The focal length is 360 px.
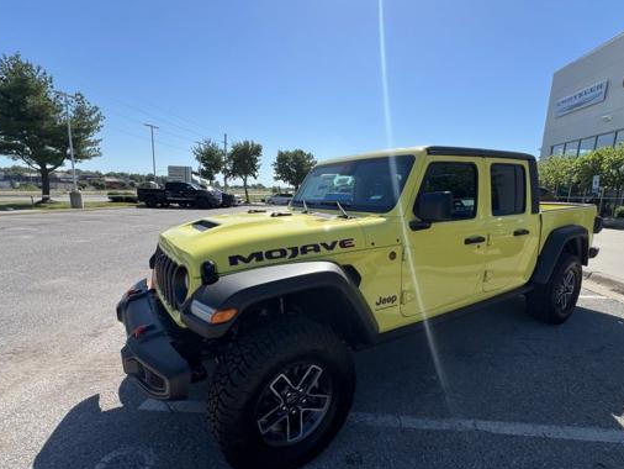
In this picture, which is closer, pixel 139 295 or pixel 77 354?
pixel 139 295

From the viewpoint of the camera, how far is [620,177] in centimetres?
1557

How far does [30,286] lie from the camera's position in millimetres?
5491

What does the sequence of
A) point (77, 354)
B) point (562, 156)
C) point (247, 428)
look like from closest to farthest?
point (247, 428)
point (77, 354)
point (562, 156)

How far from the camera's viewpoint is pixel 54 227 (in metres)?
12.9

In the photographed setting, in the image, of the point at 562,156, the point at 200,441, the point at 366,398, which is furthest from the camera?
the point at 562,156

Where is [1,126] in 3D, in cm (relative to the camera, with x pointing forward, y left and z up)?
(2234, 1866, 643)

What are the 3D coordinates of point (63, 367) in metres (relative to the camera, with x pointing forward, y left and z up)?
(3.19, 2.22, -1.19)

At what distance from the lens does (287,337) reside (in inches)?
76.8

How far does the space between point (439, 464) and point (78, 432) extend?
2326mm

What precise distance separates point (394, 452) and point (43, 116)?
93.2 ft

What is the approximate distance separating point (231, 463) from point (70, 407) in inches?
59.6

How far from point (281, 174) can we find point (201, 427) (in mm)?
51670

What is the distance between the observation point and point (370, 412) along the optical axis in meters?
2.56

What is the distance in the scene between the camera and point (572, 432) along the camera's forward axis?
2.32 metres

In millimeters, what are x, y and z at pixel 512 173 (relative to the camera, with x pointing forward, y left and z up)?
(3501, -1950, 584)

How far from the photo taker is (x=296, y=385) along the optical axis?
208 centimetres

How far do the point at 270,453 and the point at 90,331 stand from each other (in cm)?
297

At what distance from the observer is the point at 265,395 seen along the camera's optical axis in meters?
2.01

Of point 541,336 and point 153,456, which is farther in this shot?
point 541,336

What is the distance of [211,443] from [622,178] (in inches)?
777

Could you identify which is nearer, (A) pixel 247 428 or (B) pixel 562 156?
(A) pixel 247 428

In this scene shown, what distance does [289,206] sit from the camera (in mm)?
3699
